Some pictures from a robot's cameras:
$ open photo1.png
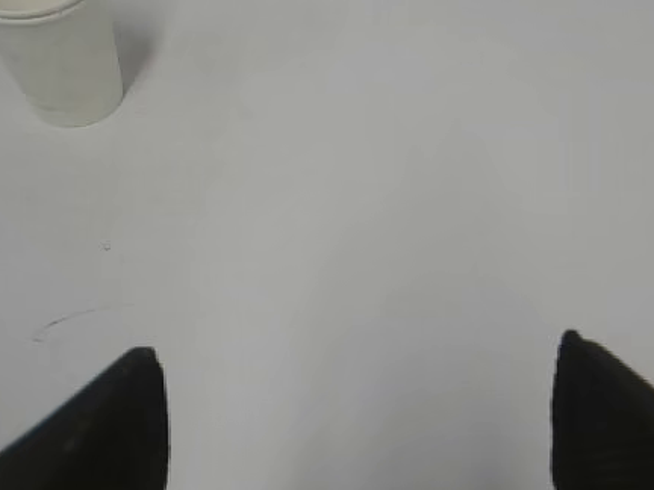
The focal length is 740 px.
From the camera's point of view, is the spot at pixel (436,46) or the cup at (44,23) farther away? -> the spot at pixel (436,46)
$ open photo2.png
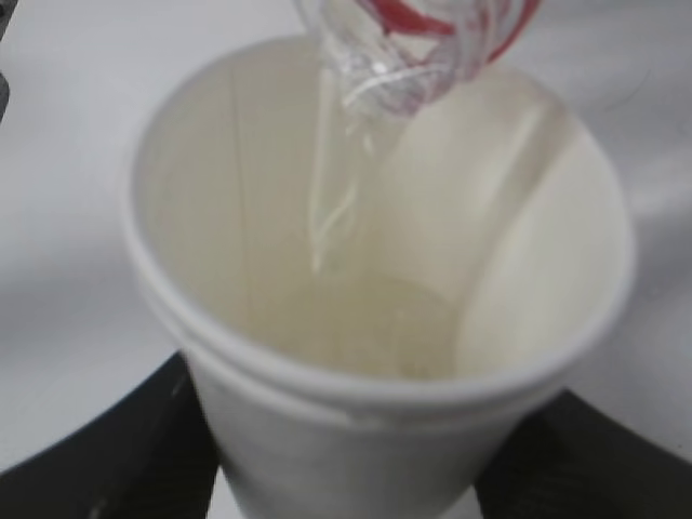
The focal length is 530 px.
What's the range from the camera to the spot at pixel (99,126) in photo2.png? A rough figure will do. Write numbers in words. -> three hundred millimetres
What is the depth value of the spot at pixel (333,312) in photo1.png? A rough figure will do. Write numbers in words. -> three hundred seventy-one millimetres
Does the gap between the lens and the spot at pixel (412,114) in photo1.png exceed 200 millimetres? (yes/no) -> yes
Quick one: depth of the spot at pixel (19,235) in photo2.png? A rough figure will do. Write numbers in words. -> two hundred sixty-three millimetres
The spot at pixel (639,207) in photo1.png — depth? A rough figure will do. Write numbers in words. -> four hundred seven millimetres
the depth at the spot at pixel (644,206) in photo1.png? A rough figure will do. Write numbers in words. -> four hundred seven millimetres
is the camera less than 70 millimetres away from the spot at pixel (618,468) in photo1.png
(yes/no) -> no
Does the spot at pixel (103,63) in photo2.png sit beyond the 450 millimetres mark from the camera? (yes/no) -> no
